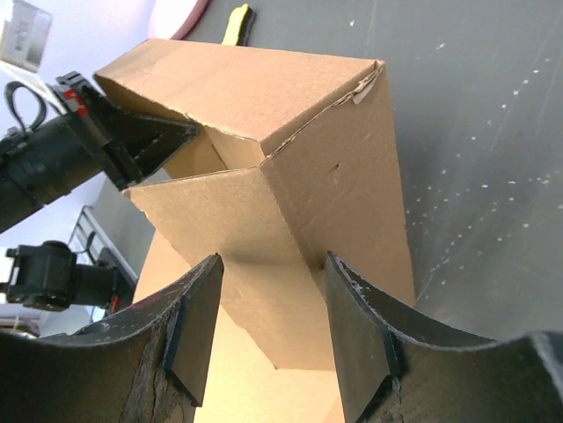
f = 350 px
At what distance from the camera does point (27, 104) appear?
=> Roughly 65.1 cm.
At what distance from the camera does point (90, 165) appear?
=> Roughly 29.1 cm.
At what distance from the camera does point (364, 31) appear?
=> Roughly 34.5 cm.
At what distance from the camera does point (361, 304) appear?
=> Roughly 9.2 cm.
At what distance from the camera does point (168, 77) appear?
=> Roughly 19.9 cm.
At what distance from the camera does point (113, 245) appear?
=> Roughly 62.6 cm.
